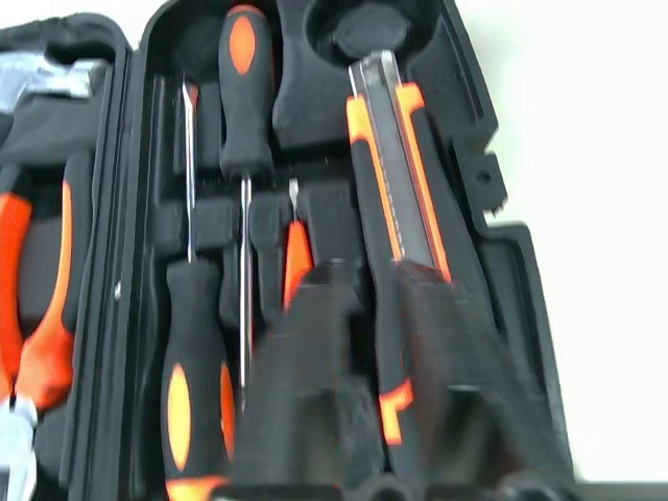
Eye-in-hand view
Q1. Can you tell me whether pixel x=350, y=381 or pixel x=261, y=223 is closer to the camera?
A1. pixel x=350, y=381

Q2. the depth at pixel x=568, y=61? Roughly is fine.
A2. about 0.18m

Q3. Camera-to-pixel x=43, y=316 range? Roughly is fine.
A3. about 0.16m

